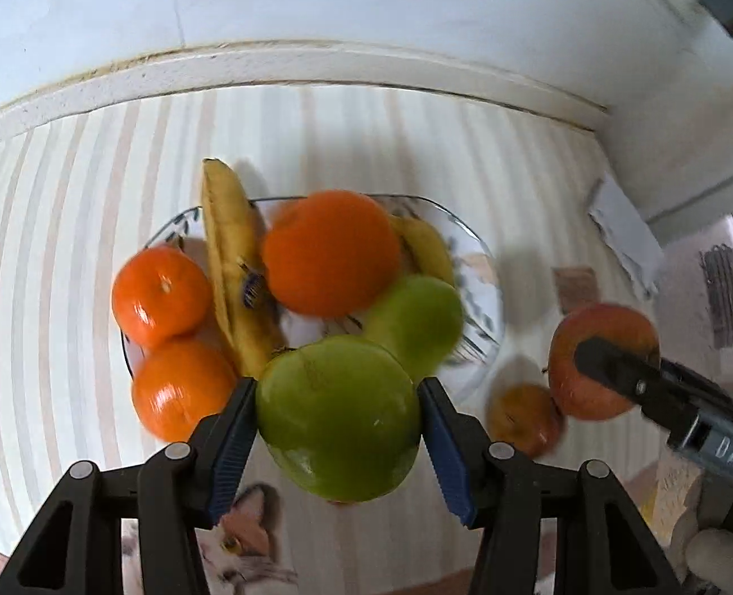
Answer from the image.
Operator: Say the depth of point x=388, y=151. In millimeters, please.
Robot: 286 mm
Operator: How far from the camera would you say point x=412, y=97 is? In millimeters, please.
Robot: 307 mm
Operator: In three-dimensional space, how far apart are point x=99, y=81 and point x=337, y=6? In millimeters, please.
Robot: 226 mm
